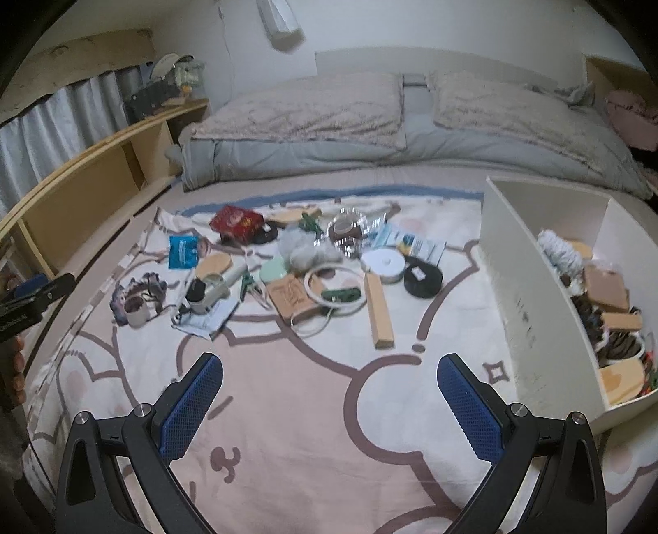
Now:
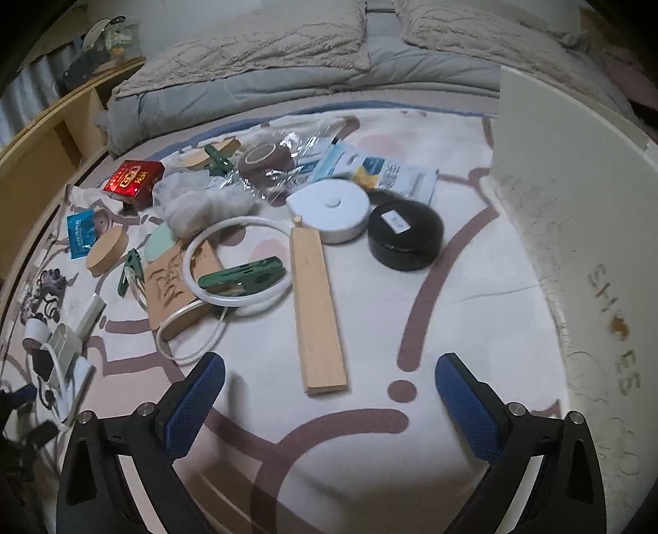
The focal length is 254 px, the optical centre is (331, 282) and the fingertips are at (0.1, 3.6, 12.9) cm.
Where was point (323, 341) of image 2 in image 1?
[384, 323]
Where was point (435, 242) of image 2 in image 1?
[438, 285]
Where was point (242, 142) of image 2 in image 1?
[322, 211]
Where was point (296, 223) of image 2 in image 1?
[366, 270]
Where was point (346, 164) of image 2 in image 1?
[393, 239]
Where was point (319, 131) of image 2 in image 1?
[377, 213]
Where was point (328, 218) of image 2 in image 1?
[384, 269]
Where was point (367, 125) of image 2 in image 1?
[405, 210]
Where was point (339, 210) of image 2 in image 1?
[389, 265]
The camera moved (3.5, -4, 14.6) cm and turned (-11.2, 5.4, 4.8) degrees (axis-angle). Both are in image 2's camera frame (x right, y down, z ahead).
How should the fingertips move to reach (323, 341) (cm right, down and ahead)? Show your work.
Same point in image 1: (384, 323)
Lens distortion: small
Corrected for the turn = (384, 323) rotated by (11.2, -5.4, -4.8) degrees = (360, 269)
Shift in y = 269 - 341 = -72 px
Pixels from centre = 269 - 282 = -13 px
Depth = (focal length * move down - pixels from centre * move ahead) / shift = (254 * (-4) - (-13) * 14.6) / (-72) = (-1016 - (-189.8)) / (-72) = -826.2 / (-72) = 11.5 cm
Right of the camera = (x - centre x) * depth / focal length = (323 - 331) * 11.5 / 254 = -0.4 cm
Down from the camera = (y - centre y) * depth / focal length = (341 - 282) * 11.5 / 254 = 2.7 cm
Offset = (right, down, depth) - fingertips = (-0.4, 2.7, 11.5) - (0.1, 3.6, 12.9) = (-0.5, -0.9, -1.4) cm
Between the fingers? maybe
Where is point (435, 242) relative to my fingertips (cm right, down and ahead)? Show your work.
Same point in image 1: (438, 285)
Lens distortion: too large to triangulate
Estimated depth ≈ 13.9 cm
Right of the camera ≈ 6.1 cm
Down from the camera ≈ -2.4 cm
Offset = (right, down, depth) - fingertips = (6.1, -2.4, 13.9) - (0.1, 3.6, 12.9) = (6.0, -6.0, 1.0) cm
Between the fingers? no
